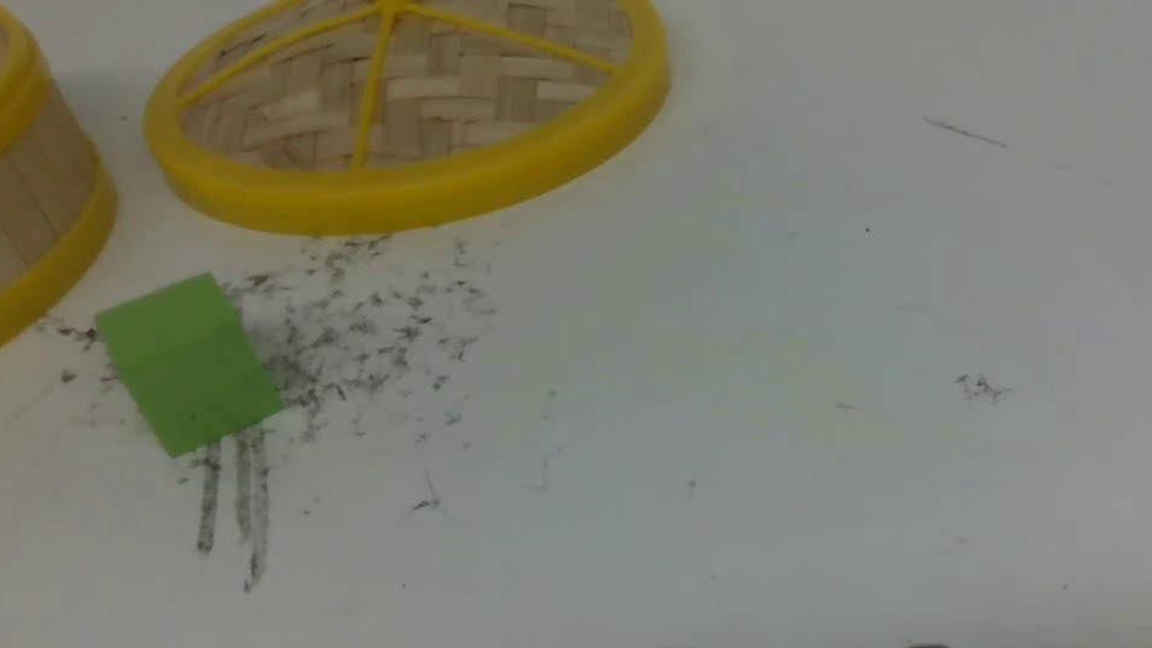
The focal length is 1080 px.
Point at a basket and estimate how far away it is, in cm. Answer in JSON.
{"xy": [361, 115], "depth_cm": 36.8}
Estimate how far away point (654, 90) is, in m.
0.382
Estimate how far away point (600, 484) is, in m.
0.264
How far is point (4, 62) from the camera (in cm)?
33.2
